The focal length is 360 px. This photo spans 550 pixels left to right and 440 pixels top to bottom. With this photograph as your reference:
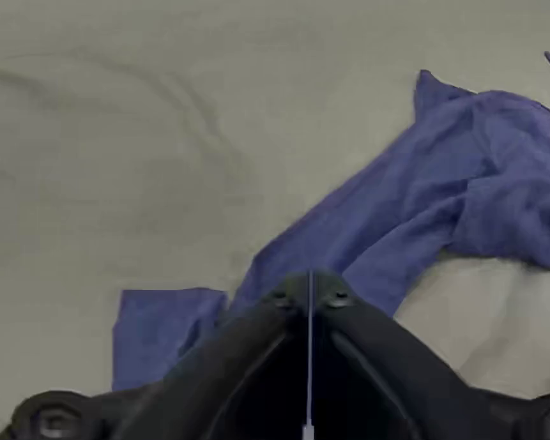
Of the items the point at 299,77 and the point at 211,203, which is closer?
the point at 211,203

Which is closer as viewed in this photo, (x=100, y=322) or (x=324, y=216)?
(x=100, y=322)

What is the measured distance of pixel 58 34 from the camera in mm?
380

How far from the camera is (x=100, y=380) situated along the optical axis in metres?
0.224

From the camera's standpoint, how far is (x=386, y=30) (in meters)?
0.448

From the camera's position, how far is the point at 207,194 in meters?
0.300

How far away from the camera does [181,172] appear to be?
0.307 meters

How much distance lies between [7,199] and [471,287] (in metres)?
0.399

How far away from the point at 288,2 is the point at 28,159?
0.405m

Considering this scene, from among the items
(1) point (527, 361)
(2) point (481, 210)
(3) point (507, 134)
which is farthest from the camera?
(3) point (507, 134)

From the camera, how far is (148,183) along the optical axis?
0.980 ft

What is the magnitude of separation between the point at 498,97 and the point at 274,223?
321 mm

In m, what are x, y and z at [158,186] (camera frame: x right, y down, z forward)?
(-0.098, -0.025, 0.298)

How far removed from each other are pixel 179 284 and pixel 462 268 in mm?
223

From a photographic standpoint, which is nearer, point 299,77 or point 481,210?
point 481,210

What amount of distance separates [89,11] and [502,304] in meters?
0.592

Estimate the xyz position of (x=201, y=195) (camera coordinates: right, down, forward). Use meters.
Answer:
(-0.060, -0.019, 0.299)

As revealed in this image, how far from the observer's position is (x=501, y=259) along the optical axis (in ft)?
0.938

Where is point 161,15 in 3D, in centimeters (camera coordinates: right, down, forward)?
(-15.9, -26.2, 41.6)

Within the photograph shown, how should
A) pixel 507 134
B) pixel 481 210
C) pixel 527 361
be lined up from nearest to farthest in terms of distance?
1. pixel 527 361
2. pixel 481 210
3. pixel 507 134

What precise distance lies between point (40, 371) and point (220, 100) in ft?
0.959

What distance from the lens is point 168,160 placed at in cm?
31.0

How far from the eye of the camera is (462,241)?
11.31 inches
